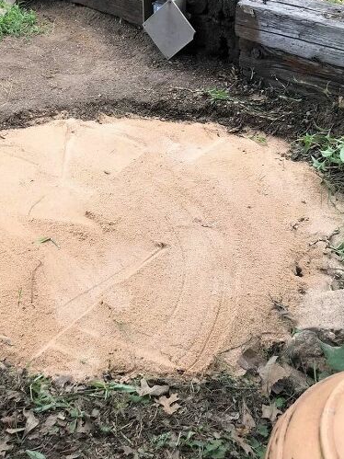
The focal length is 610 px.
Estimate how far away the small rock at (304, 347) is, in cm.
196.3
